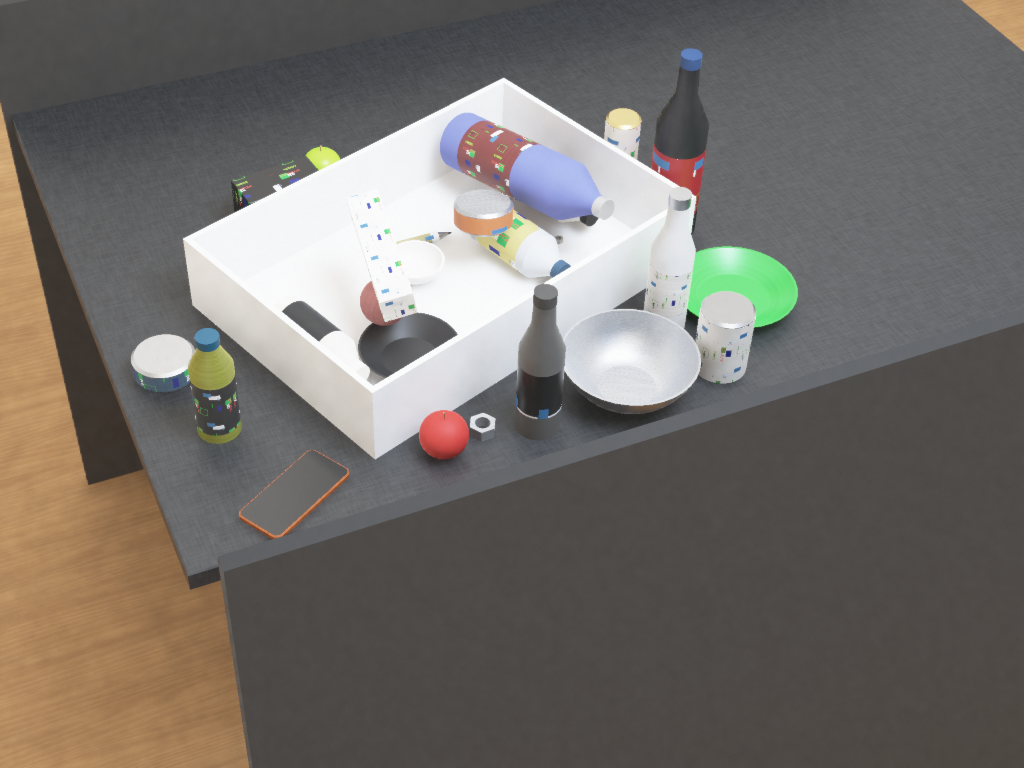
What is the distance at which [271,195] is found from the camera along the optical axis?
223.3cm

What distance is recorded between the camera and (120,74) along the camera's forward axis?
259.1 cm

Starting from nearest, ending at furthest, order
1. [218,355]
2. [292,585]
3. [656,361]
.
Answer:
[292,585] < [218,355] < [656,361]

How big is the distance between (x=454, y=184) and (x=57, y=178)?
611 mm

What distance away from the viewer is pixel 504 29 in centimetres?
278.9

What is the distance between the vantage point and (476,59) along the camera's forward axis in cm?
271.7

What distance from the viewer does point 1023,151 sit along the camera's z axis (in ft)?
8.448

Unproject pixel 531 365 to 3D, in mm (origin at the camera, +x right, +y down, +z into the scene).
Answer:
(24, -23, 1984)

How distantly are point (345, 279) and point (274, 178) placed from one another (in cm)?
19.4

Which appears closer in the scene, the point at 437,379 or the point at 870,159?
the point at 437,379

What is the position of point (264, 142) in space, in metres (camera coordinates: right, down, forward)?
(-0.394, -0.384, 2.525)

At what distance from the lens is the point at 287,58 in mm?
2701

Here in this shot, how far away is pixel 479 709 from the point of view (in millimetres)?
1812

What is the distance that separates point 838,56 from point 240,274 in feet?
3.785

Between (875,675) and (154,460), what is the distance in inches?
39.99

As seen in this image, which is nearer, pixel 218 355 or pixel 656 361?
pixel 218 355

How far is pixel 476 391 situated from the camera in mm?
2125

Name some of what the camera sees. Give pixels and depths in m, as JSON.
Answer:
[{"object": "can", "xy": [162, 363], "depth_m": 2.104}]
